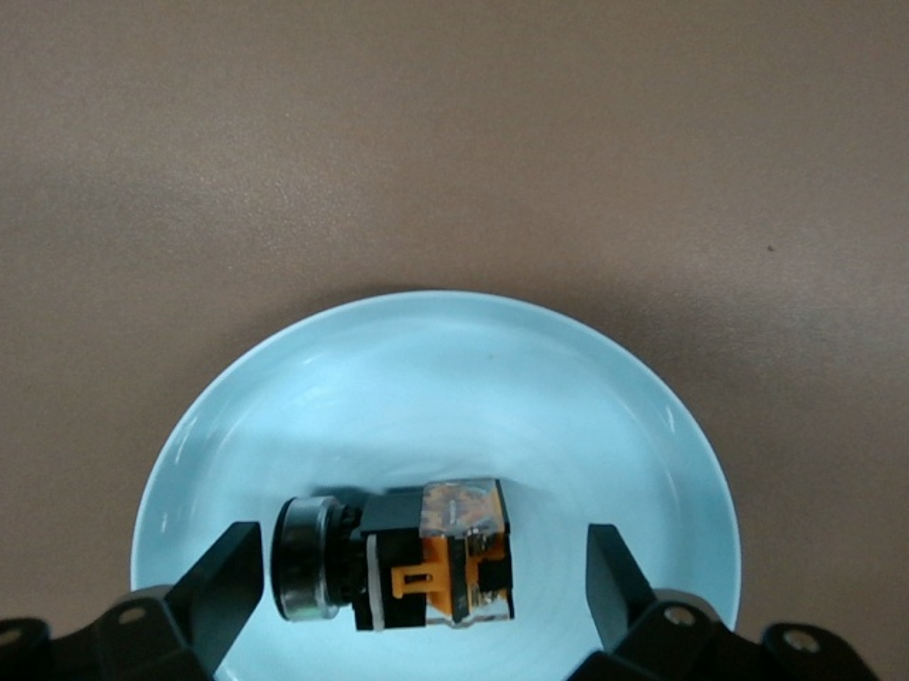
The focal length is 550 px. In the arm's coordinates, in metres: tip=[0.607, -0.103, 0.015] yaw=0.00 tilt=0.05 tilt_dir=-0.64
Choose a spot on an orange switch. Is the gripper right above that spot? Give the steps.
Orange switch: at (412, 555)
Where the gripper would land: (424, 554)
Error right in the picture ≈ -0.003 m
Error up in the picture ≈ 0.007 m
Picture right, in the arm's axes = (cos(yaw), sin(yaw)) = (cos(0.00), sin(0.00)) = (1.000, 0.000)
Picture up, in the arm's axes = (-sin(yaw), cos(yaw)) = (0.000, 1.000)
Move = error right × picture right + error up × picture up = -0.003 × (1.000, 0.000) + 0.007 × (0.000, 1.000) = (-0.003, 0.007) m
Target = tip + move = (0.607, -0.103) + (-0.003, 0.007) = (0.604, -0.096) m
Distance to move = √((-0.003)² + 0.007²) = 0.008 m
Lined up (within 0.02 m)? 0.008 < 0.02, so yes
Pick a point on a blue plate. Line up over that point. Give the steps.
Blue plate: at (428, 368)
Where the gripper would land: (424, 554)
Error right in the picture ≈ 0.002 m
Error up in the picture ≈ 0.054 m
Picture right, in the arm's axes = (cos(yaw), sin(yaw)) = (cos(0.00), sin(0.00)) = (1.000, 0.000)
Picture up, in the arm's axes = (-sin(yaw), cos(yaw)) = (0.000, 1.000)
Move = error right × picture right + error up × picture up = 0.002 × (1.000, 0.000) + 0.054 × (0.000, 1.000) = (0.002, 0.054) m
Target = tip + move = (0.607, -0.103) + (0.002, 0.054) = (0.609, -0.049) m
Distance to move = √(0.002² + 0.054²) = 0.054 m
Already lined up (within 0.02 m)? 0.054 ≥ 0.02, so no
